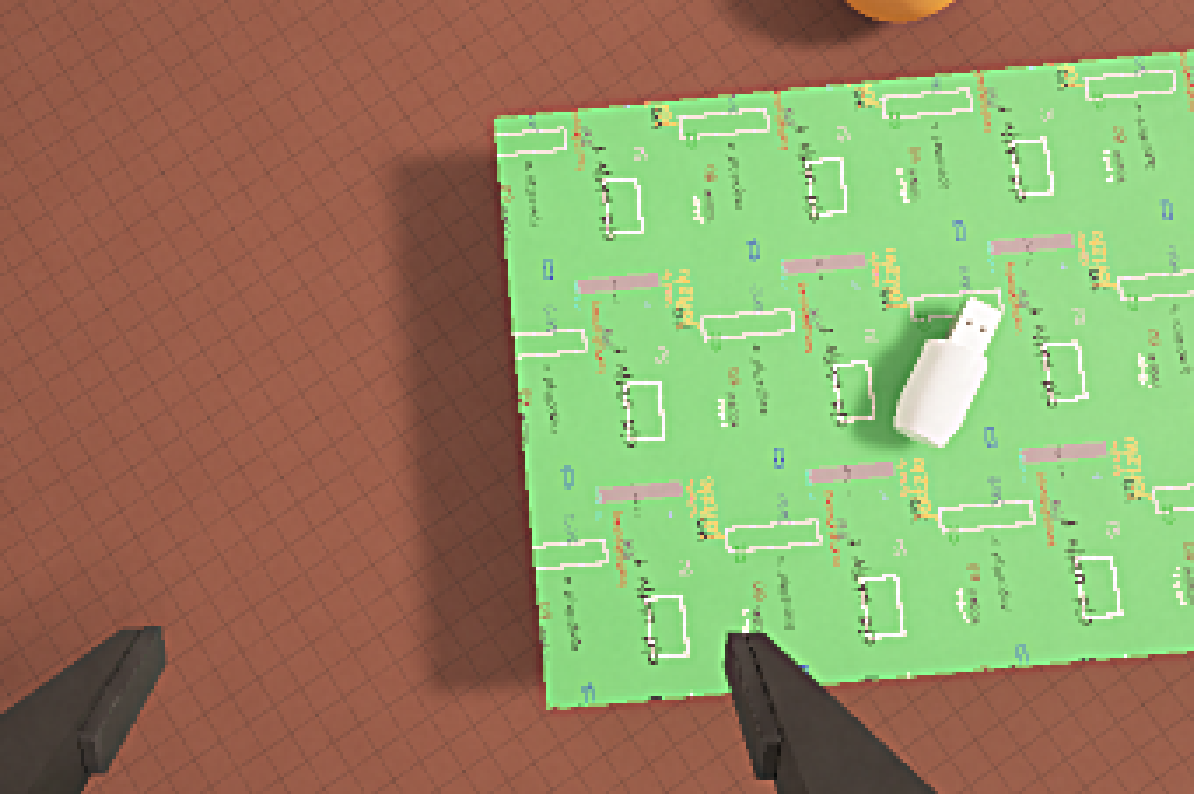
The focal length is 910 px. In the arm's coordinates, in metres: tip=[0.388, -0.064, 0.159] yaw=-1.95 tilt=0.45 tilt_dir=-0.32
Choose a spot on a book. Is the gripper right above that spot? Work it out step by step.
Book: pixel (1094, 435)
Going straight down, the gripper lands at: (501, 530)
Error right in the picture ≈ 0.145 m
Error up in the picture ≈ 0.028 m
Picture right, in the arm's axes = (cos(yaw), sin(yaw)) = (cos(-1.95), sin(-1.95)) = (-0.370, -0.929)
Picture up, in the arm's axes = (-sin(yaw), cos(yaw)) = (0.929, -0.370)
Move = error right × picture right + error up × picture up = 0.145 × (-0.370, -0.929) + 0.028 × (0.929, -0.370) = (-0.028, -0.145) m
Goal = tip + move = (0.388, -0.064) + (-0.028, -0.145) = (0.360, -0.209) m
Length of the move = √((-0.028)² + (-0.145)²) = 0.148 m
Lined up (within 0.02 m)? 0.148 ≥ 0.02, so no
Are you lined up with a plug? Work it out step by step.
Plug: pixel (947, 376)
Going straight down, the gripper lands at: (501, 530)
Error right in the picture ≈ 0.104 m
Error up in the picture ≈ 0.041 m
Picture right, in the arm's axes = (cos(yaw), sin(yaw)) = (cos(-1.95), sin(-1.95)) = (-0.370, -0.929)
Picture up, in the arm's axes = (-sin(yaw), cos(yaw)) = (0.929, -0.370)
Move = error right × picture right + error up × picture up = 0.104 × (-0.370, -0.929) + 0.041 × (0.929, -0.370) = (0.000, -0.112) m
Goal = tip + move = (0.388, -0.064) + (0.000, -0.112) = (0.388, -0.176) m
Length of the move = √(0.000² + (-0.112)²) = 0.112 m
Lined up (within 0.02 m)? 0.112 ≥ 0.02, so no
